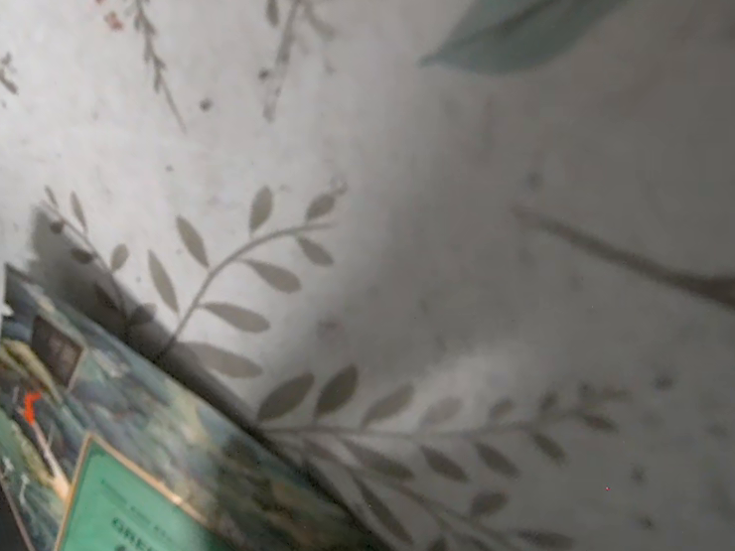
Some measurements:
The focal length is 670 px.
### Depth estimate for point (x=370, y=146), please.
2.6 inches

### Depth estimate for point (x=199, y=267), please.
3.4 inches

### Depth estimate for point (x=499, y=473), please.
3.0 inches

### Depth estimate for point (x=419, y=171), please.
2.6 inches

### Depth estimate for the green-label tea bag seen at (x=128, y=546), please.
4.6 inches

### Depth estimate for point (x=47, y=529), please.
5.1 inches

